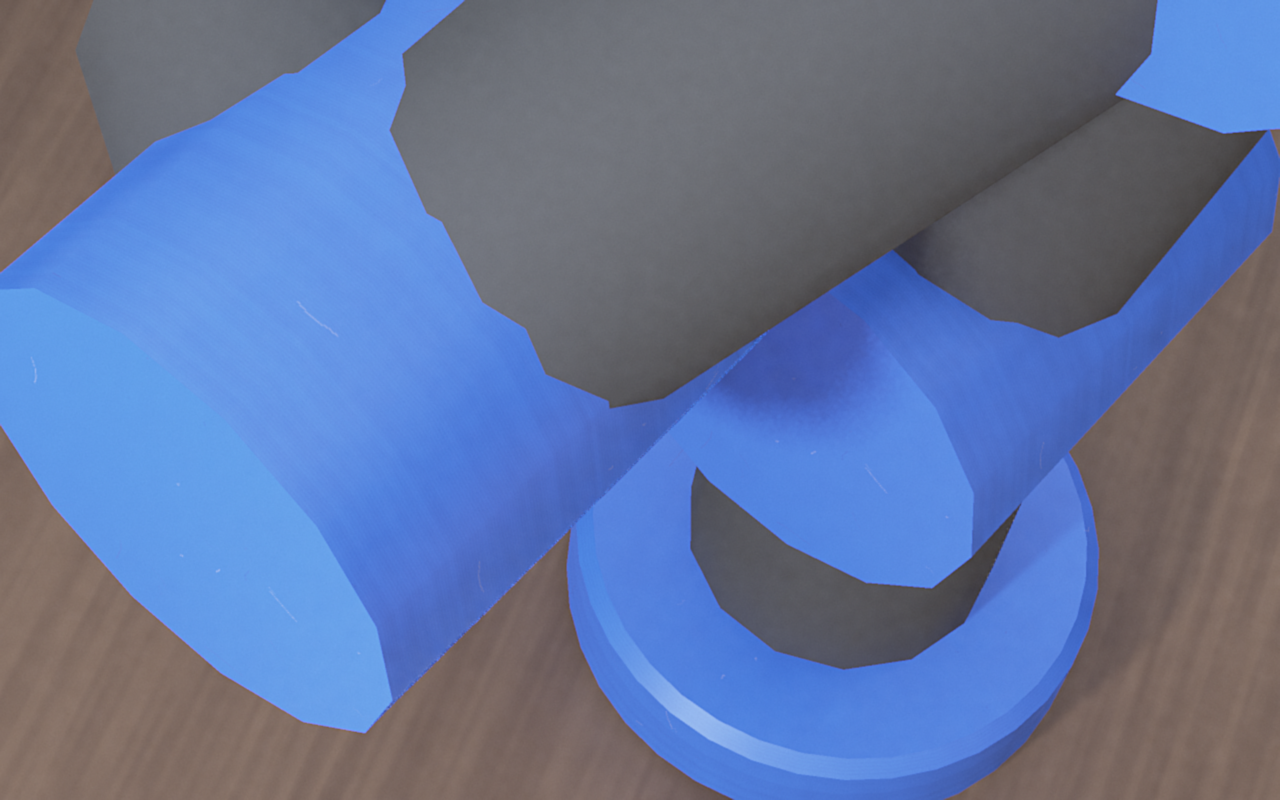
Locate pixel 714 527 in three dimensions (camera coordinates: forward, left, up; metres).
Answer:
(0.845, -0.019, -0.032)

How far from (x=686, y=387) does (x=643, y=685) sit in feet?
0.797

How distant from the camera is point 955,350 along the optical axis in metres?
0.692

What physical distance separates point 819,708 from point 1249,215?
181 millimetres

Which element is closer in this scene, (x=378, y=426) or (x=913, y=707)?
(x=378, y=426)

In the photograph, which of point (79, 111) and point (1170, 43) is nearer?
point (1170, 43)

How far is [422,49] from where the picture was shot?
1.957 ft

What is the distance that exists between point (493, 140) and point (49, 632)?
343 mm

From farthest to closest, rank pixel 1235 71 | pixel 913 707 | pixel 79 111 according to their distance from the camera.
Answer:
1. pixel 79 111
2. pixel 913 707
3. pixel 1235 71

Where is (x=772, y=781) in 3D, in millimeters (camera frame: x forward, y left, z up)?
(855, -34, -97)

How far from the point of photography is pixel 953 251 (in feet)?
2.227

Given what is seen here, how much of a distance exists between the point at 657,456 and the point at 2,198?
20.3cm

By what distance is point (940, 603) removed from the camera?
2.742 feet

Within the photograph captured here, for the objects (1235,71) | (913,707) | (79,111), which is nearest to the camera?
(1235,71)

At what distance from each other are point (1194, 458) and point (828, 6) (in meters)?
0.413

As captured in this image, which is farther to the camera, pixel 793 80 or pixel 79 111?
pixel 79 111

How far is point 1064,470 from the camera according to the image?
893mm

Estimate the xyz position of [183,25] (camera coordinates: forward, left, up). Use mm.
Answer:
(613, 83, 68)

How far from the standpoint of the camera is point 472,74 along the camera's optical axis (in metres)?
0.582

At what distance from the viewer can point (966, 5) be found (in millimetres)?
550

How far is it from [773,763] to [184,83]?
0.990 ft

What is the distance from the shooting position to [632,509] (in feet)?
2.867

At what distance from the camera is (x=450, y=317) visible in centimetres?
57.9
